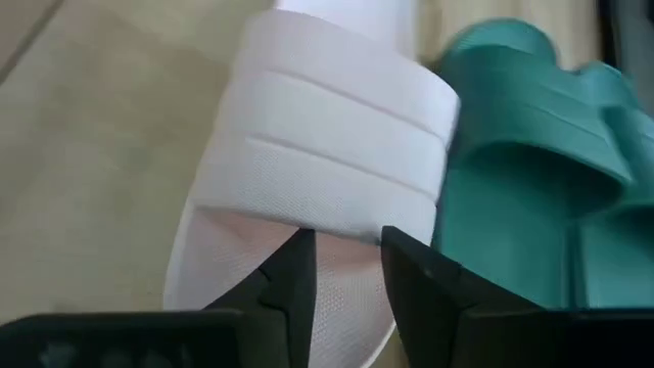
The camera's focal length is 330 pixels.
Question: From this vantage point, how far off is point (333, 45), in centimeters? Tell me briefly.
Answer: From the viewpoint of this photo, point (333, 45) is 10.9 cm away.

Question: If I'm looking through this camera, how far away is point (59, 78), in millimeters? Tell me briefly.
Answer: From the viewpoint of this photo, point (59, 78) is 139 mm away.

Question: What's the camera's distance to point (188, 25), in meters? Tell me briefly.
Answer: The estimated depth of point (188, 25) from the camera is 0.167 m.

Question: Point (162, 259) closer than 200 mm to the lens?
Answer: yes

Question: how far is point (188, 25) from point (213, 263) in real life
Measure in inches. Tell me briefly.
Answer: From point (213, 263) to point (188, 25) it is 5.0 in.

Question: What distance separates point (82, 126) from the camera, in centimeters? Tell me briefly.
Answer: Looking through the camera, point (82, 126) is about 13.8 cm away.

